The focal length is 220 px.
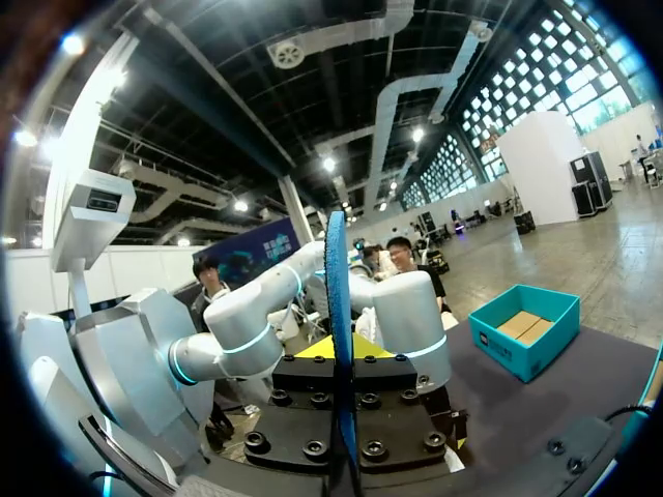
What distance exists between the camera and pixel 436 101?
4.87 metres

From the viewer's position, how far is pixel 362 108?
4.82 meters

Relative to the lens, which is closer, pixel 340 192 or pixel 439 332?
pixel 439 332

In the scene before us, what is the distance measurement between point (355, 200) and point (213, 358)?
7224 mm

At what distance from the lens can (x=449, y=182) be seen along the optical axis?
7.04 metres

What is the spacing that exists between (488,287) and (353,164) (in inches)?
235.94

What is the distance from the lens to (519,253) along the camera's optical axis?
3287 millimetres

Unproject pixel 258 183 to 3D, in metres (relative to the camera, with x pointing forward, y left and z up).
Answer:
(6.245, 2.758, 2.237)

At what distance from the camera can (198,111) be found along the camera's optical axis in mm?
2541

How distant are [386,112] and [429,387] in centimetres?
618.1

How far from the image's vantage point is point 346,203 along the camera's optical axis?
23.560 ft

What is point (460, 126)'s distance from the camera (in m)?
6.08

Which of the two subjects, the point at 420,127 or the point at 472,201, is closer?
the point at 420,127

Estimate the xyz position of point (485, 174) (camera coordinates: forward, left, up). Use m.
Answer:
(6.168, -4.899, 2.823)

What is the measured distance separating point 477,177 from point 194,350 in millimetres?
8232

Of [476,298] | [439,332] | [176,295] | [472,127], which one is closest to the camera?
[439,332]

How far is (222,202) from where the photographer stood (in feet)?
18.49

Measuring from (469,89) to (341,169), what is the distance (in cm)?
531.6

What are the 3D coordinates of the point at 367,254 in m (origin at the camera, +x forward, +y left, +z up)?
(3.083, -0.301, 0.007)

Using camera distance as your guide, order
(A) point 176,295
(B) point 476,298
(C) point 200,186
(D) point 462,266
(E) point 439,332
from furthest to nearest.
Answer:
(C) point 200,186 > (D) point 462,266 > (B) point 476,298 > (A) point 176,295 > (E) point 439,332

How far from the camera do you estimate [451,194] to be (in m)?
7.11

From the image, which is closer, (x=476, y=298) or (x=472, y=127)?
(x=476, y=298)

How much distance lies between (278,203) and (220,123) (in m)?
4.13
